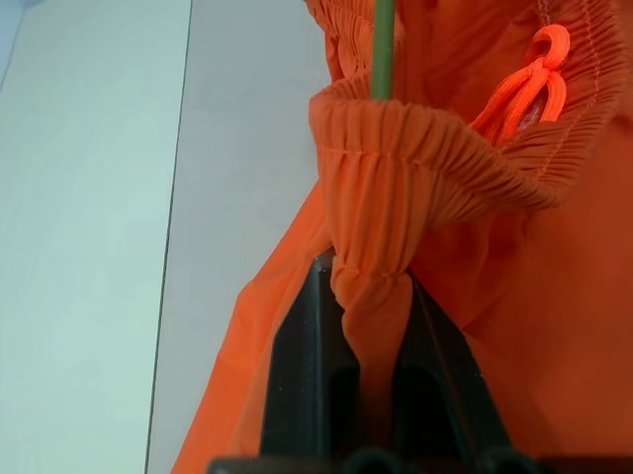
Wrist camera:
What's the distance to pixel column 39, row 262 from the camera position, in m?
0.413m

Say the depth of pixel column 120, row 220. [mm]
365mm

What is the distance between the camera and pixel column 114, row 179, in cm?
39.6cm

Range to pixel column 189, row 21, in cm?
42.7cm

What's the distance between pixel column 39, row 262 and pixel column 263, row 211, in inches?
11.6in

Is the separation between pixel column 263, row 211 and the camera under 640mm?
yes

